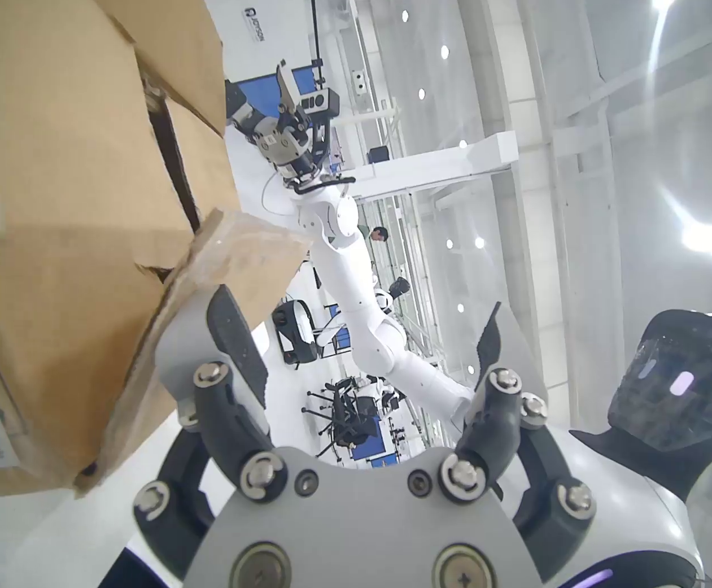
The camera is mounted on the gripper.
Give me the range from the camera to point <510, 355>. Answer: 3.6 inches
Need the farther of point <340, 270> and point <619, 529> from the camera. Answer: point <340, 270>
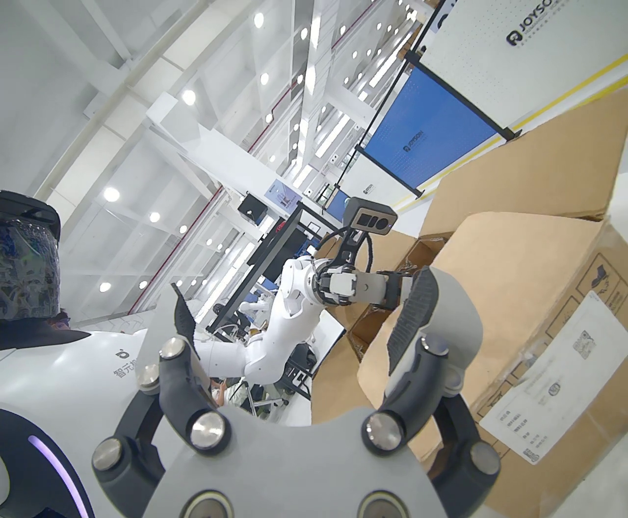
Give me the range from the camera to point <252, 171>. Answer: 163.5 inches
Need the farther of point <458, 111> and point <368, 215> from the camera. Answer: point <458, 111>
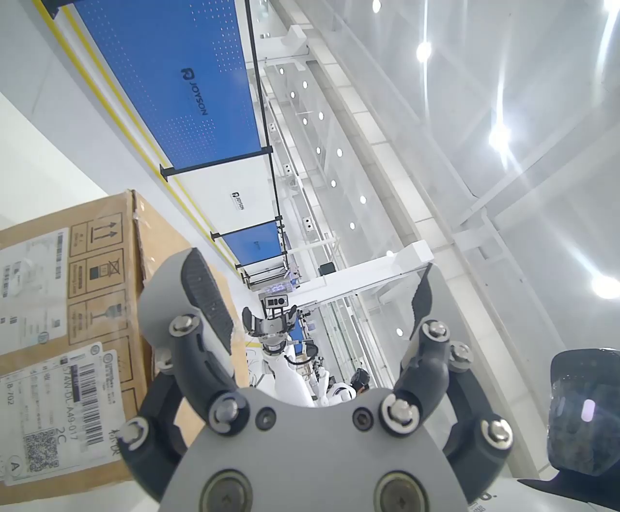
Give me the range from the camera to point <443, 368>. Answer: 2.8 inches
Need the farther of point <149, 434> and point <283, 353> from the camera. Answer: point <283, 353>
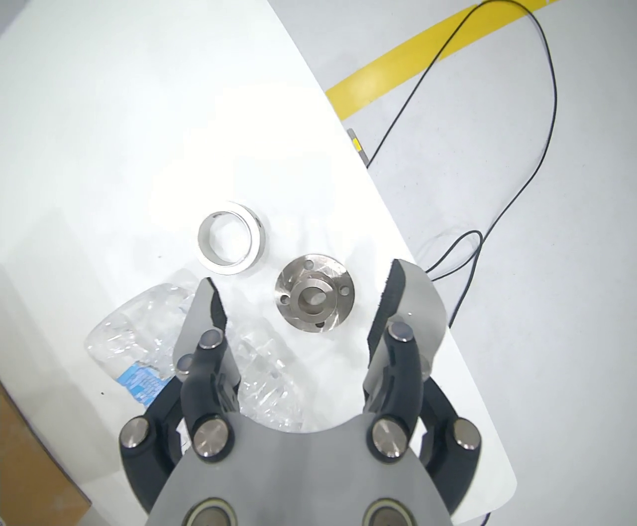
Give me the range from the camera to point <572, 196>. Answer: 25.1 inches
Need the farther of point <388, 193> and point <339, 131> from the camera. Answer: point <388, 193>
